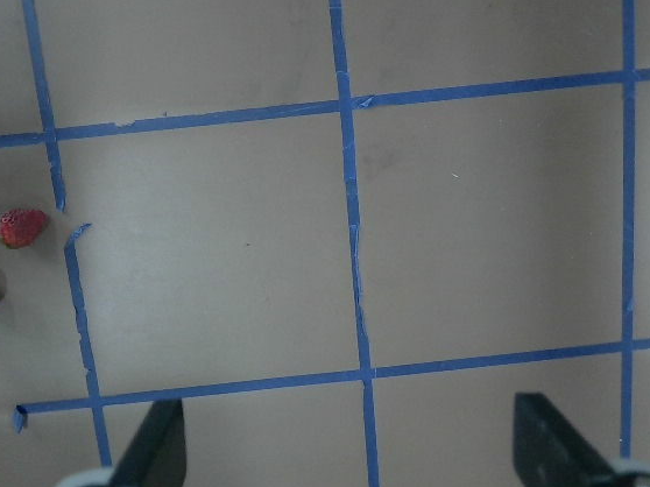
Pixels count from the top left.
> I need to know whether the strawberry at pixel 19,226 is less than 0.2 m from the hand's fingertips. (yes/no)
No.
